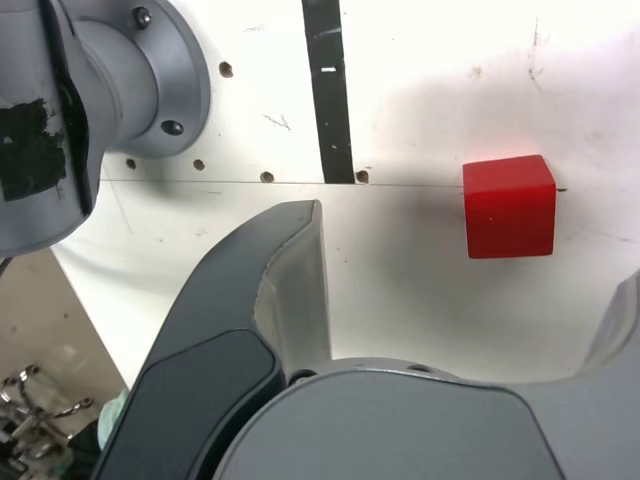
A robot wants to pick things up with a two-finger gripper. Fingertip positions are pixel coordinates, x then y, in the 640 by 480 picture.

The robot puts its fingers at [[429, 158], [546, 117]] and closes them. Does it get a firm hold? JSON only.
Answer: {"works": false, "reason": "slips"}

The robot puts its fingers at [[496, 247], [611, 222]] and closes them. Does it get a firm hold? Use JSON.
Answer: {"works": false, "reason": "slips"}

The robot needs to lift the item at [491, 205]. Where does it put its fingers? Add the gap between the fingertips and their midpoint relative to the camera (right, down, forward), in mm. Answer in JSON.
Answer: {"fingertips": [[443, 203], [567, 192]], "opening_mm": 63, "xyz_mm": [102, -23, 214]}

